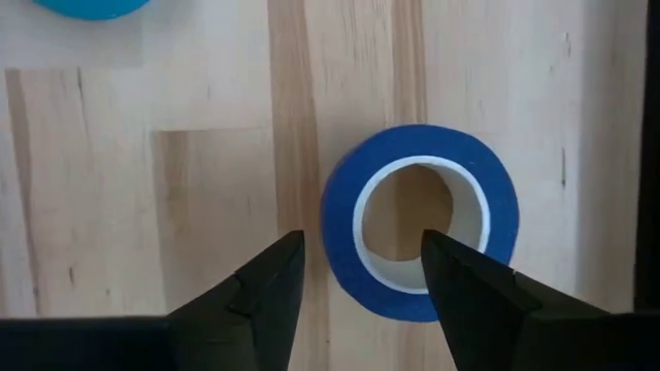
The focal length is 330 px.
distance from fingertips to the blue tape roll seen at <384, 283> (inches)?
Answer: 0.6
